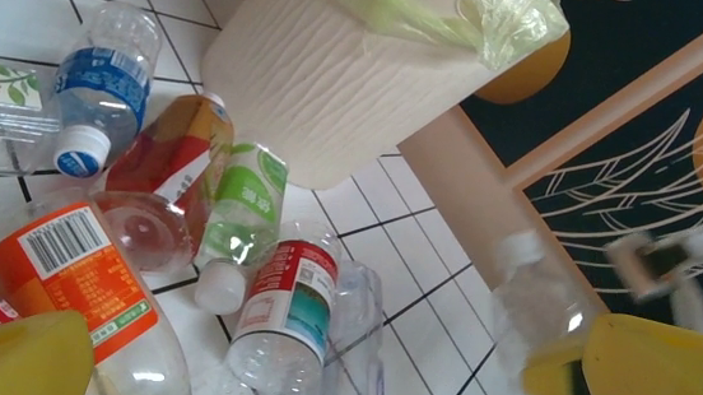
Prompt: Tapping the orange-label bottle @ <59, 263> on its left edge sends it which way, toward the centre or away from the centre of the image?
Response: toward the centre

Prompt: Suppose a sheet of paper hides the photo's right half. Would most of the orange-label bottle @ <59, 263> be hidden?
Response: no

Prompt: To back away from the blue-labelled bottle @ <105, 78>, should the gripper move toward the left or right side of the image?
Response: right

Prompt: After mirroring the image left-to-right, which would appear higher, the blue-labelled bottle @ <105, 78> or the orange-label bottle @ <59, 263>?
Response: the blue-labelled bottle

